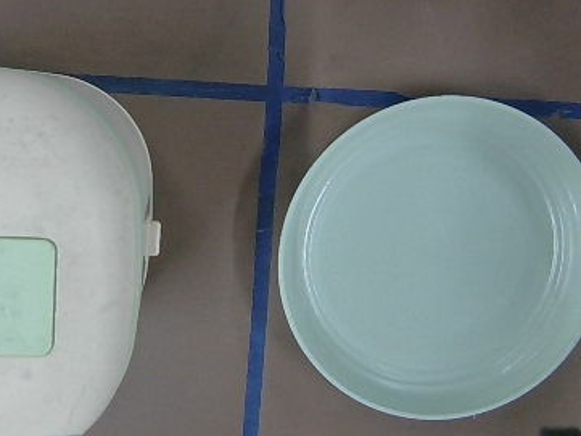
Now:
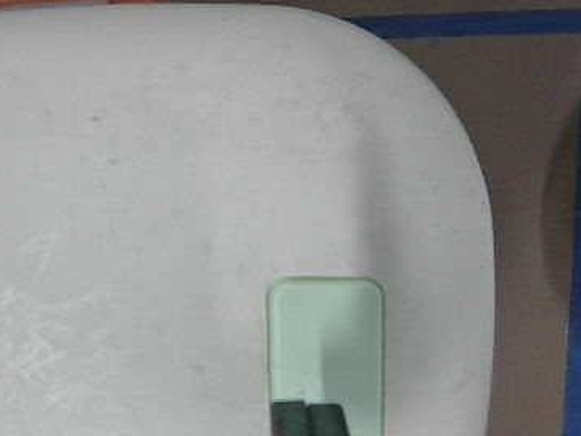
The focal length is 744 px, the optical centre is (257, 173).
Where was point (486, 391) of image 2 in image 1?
[124, 315]
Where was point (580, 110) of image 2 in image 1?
[260, 156]
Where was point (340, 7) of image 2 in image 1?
[93, 67]
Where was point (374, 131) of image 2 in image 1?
[55, 149]
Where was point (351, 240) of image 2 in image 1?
[38, 214]
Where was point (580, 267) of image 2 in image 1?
[259, 270]
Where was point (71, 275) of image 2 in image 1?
out of view
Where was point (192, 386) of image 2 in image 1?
out of view
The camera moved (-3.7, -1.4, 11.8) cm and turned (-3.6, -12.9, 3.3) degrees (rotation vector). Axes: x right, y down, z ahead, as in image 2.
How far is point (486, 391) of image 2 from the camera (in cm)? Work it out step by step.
In image 1: (124, 315)
Lens distortion: small
Without the rotation = (124, 315) rotated by (3.6, 12.9, -3.3) degrees = (300, 268)
Disparity in x = 300 - 486 = -186 px
Pixels from centre = 300 - 257 = 43 px
Depth = (focal length * move right - pixels from centre * move ahead) / disparity = (744 * (-3.7) - 43 * 11.8) / (-186) = (-2752.8 - 507.4) / (-186) = -3260.2 / (-186) = 17.5 cm
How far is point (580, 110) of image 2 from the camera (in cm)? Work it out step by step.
In image 1: (260, 156)
Lens distortion: small
Without the rotation = (260, 156) rotated by (3.6, 12.9, -3.3) degrees = (428, 103)
Disparity in x = 428 - 580 = -152 px
Pixels from centre = 428 - 257 = 171 px
Depth = (focal length * move right - pixels from centre * move ahead) / disparity = (744 * (-3.7) - 171 * 11.8) / (-152) = (-2752.8 - 2017.8) / (-152) = -4770.6 / (-152) = 31.4 cm
